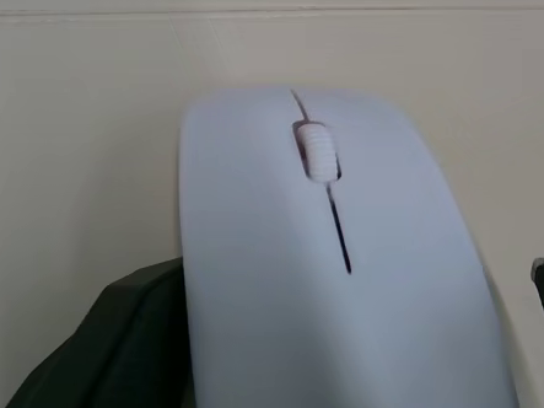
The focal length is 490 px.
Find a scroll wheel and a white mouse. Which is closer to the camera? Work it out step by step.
Scroll wheel: at (316, 140), depth ≈ 9.6 cm
White mouse: at (356, 398), depth ≈ 6.9 cm
Comparison: 6.9 < 9.6
Closer: white mouse
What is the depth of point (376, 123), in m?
0.109
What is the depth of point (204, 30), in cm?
13.7
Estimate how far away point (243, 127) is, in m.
0.097
